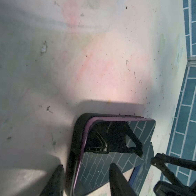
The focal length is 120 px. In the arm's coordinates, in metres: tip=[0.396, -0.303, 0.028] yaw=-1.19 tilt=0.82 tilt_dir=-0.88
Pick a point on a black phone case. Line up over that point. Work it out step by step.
Black phone case: pixel (77, 141)
Going straight down, the gripper lands at: (83, 168)
Error right in the image ≈ -0.001 m
Error up in the image ≈ 0.021 m
Image right, in the arm's axes = (cos(yaw), sin(yaw)) = (cos(-1.19), sin(-1.19)) = (0.372, -0.928)
Image up, in the arm's axes = (-sin(yaw), cos(yaw)) = (0.928, 0.372)
Move = error right × image right + error up × image up = -0.001 × (0.372, -0.928) + 0.021 × (0.928, 0.372) = (0.019, 0.009) m
New position = tip + move = (0.396, -0.303) + (0.019, 0.009) = (0.415, -0.294) m
Length of the move = √(0.019² + 0.009²) = 0.021 m
Lined up before moving (within 0.02 m)? 0.021 ≥ 0.02, so no
